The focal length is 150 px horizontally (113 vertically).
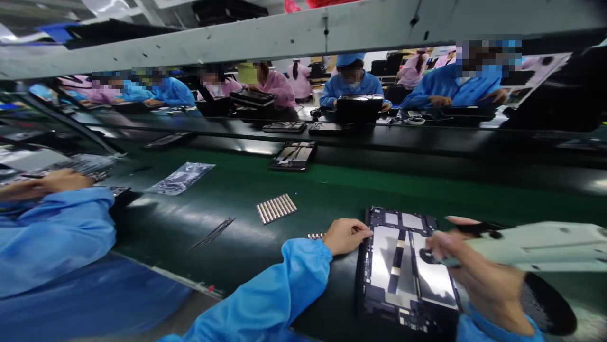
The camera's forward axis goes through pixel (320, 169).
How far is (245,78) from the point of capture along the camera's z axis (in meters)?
0.799

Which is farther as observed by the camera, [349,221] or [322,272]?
[349,221]

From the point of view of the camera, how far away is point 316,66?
311.1 centimetres

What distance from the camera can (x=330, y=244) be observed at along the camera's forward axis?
267mm

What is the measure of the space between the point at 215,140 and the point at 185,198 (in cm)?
53.8

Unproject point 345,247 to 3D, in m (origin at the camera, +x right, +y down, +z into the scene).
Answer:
(0.045, 0.188, 0.266)

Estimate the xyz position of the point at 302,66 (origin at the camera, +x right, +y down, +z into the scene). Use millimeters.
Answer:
(-360, -2783, 2980)

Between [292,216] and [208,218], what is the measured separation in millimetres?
242

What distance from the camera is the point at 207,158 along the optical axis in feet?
2.156

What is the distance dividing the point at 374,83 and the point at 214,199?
4.290 feet

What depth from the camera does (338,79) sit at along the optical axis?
1.070 meters

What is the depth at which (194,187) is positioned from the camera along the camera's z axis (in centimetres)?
52.1

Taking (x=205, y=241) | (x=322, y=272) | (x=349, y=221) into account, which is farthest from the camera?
(x=205, y=241)

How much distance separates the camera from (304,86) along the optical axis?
3336 mm

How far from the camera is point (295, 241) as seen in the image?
280mm

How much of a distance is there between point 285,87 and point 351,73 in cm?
49.9

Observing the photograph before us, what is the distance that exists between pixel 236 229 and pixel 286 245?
0.632ft

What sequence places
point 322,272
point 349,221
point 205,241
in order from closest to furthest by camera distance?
point 322,272 < point 349,221 < point 205,241

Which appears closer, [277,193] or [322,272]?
[322,272]

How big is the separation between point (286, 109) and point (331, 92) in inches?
15.45

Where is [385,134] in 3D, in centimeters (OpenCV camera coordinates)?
(39.4, -28.4, 89.0)

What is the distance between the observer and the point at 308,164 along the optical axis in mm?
586
